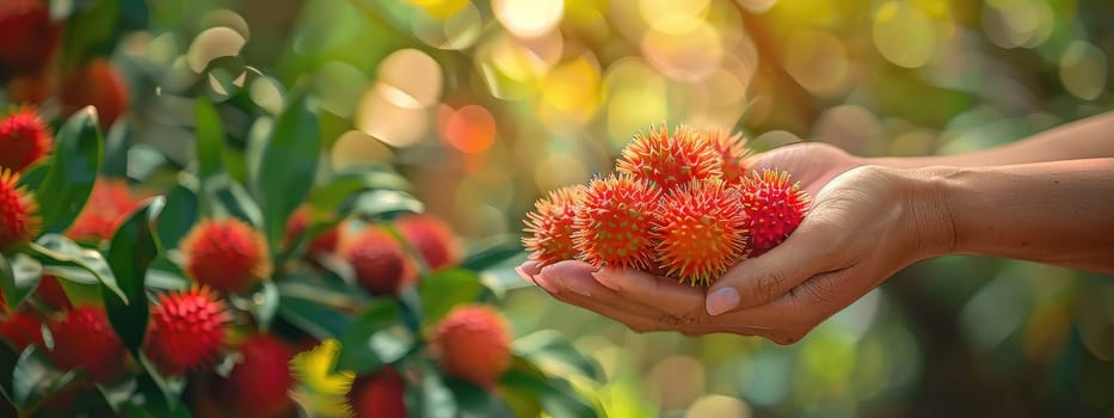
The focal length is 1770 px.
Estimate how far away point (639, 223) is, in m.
0.799
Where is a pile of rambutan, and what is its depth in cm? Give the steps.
Position in the image: (671, 208)
Opposite edges: (525, 227), (805, 194)
Span in pixels = √((805 − 525)² + (227 − 194)²) = 282 px
True span ≈ 13.0 cm
Distance from the camera = focal length × true span ÷ span in pixels = 1770 × 13.0 ÷ 282 = 81.6 cm
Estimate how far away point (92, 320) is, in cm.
84.7
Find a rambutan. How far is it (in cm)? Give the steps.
Position in the image: (700, 232)
Opposite edges: (685, 280), (714, 180)
Span in pixels = √((714 − 685)² + (280 − 180)²) = 104 px
True span ≈ 4.6 cm
Distance from the camera = focal length × true span ÷ span in pixels = 1770 × 4.6 ÷ 104 = 78.3 cm
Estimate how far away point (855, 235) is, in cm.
82.4
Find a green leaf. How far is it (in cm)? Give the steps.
Position in the image: (287, 166)
Opposite edges: (271, 250), (303, 94)
Span in pixels = √((303 − 271)² + (250 − 94)²) = 159 px
True span ≈ 8.5 cm
Distance from the camera = focal length × true span ÷ span in pixels = 1770 × 8.5 ÷ 159 = 94.6 cm
